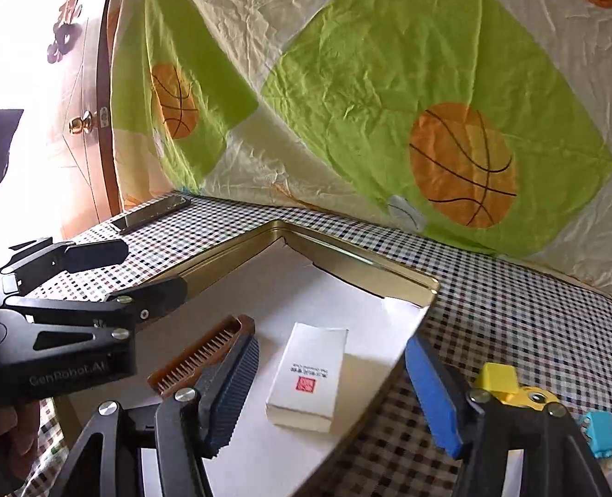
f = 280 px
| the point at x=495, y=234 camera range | 12.8 in |
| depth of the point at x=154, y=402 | 6.3 in |
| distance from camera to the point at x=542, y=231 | 11.3 in |
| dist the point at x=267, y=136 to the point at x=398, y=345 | 14.6 in |
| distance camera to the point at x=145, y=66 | 17.6 in |
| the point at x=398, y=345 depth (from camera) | 8.6 in |
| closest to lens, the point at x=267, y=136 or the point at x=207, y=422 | the point at x=207, y=422 |
